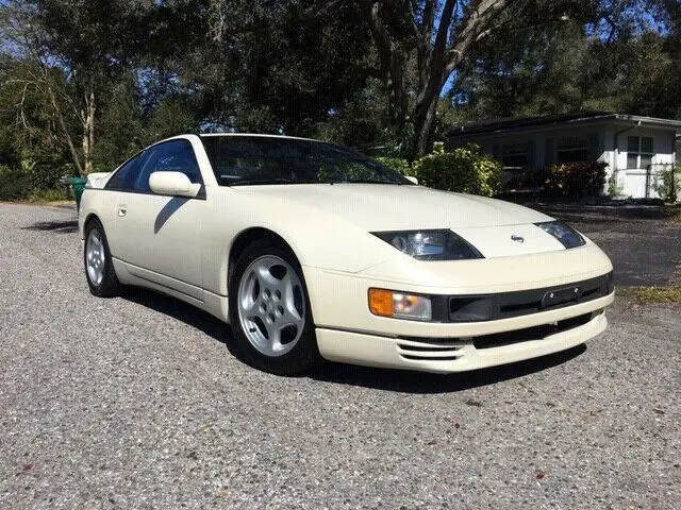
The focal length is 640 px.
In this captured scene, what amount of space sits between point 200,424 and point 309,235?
1058mm

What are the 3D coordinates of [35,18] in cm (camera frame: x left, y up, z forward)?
(579, 450, 1223)

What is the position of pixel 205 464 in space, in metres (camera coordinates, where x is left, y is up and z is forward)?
(0.54, -0.84, 2.57)

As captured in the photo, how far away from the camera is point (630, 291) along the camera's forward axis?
573cm

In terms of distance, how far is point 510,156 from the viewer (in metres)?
22.8

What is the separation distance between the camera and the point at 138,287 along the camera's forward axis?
5301 millimetres

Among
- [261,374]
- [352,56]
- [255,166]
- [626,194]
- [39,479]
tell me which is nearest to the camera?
[39,479]

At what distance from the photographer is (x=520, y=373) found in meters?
3.60

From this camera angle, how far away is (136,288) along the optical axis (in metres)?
5.80

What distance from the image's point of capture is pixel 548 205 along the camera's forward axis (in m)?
16.9

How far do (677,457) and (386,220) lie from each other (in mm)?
1667

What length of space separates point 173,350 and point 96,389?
710 millimetres

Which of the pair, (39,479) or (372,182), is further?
(372,182)

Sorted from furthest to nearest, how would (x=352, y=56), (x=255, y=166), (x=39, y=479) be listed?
(x=352, y=56), (x=255, y=166), (x=39, y=479)

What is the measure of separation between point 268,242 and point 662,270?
504 centimetres

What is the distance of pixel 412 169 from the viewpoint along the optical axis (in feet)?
34.1

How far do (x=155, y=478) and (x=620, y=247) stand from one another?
7.60m

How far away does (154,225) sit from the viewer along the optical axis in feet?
14.7

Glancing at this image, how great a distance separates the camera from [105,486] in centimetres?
242

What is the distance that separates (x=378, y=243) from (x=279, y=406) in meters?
0.93

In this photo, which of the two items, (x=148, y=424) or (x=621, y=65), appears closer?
(x=148, y=424)

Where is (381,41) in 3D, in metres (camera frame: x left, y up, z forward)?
(-0.79, 4.11, 12.42)

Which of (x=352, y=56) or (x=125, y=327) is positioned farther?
(x=352, y=56)
